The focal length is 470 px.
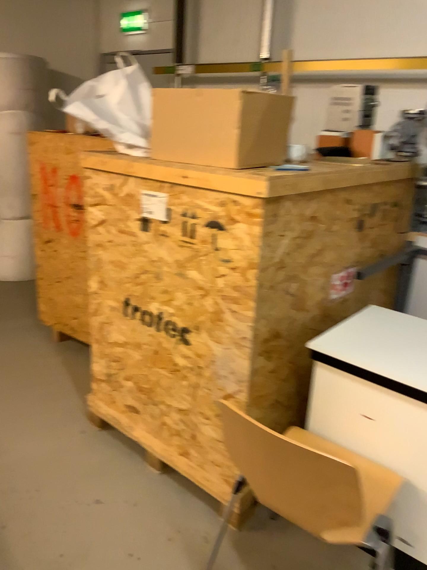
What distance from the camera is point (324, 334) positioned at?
1.89 m

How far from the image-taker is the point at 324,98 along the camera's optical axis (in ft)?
11.4

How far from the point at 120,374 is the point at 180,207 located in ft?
2.97

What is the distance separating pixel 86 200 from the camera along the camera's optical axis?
2082 millimetres

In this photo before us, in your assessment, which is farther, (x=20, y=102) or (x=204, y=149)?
(x=20, y=102)

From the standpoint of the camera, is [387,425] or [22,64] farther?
[22,64]

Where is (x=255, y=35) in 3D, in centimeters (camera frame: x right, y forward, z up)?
(34, 374, 192)

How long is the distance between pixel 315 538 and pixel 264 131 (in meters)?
1.58

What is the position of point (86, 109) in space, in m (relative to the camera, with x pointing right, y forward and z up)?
(-0.52, 1.96, 0.70)

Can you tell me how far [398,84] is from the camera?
3139mm

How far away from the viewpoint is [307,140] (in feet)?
11.7

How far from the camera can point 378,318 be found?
206 cm

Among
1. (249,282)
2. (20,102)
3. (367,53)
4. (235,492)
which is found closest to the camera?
(249,282)

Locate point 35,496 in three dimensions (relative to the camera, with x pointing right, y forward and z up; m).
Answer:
(-0.75, 1.99, -0.92)

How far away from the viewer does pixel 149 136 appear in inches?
71.6

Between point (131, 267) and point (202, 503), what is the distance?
104cm

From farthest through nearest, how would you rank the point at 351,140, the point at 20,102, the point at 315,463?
the point at 20,102, the point at 351,140, the point at 315,463

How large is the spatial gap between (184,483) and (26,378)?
128 centimetres

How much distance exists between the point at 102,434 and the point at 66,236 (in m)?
1.23

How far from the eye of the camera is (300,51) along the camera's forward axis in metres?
3.51

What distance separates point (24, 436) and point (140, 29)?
383 centimetres

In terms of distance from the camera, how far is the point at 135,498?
2.01 meters

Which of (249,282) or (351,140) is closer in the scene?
(249,282)
